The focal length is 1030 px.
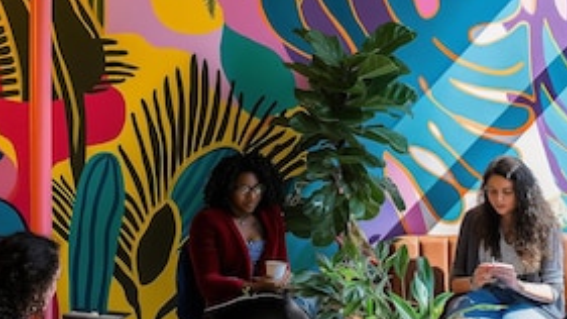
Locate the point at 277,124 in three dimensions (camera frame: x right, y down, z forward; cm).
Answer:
(-3, -18, 516)

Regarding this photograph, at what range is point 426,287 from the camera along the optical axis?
3.32 metres

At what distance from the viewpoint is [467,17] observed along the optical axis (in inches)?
205

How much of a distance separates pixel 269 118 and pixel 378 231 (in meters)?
0.80

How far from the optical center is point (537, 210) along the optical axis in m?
4.53

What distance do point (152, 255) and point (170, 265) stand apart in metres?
0.10

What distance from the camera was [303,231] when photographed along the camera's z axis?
16.0 feet

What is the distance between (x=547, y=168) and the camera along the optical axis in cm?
528

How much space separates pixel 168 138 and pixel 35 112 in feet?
2.16

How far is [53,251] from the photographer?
296 cm

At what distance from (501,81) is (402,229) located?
0.91 metres

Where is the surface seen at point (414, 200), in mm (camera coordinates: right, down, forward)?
(671, 211, 5263)

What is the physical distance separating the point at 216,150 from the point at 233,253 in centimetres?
68

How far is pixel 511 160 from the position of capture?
4.58 m

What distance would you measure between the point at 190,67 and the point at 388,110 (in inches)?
40.8

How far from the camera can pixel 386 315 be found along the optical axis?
3195 millimetres

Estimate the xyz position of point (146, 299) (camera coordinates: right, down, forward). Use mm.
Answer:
(-678, 693, 5177)

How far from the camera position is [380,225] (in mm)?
5248
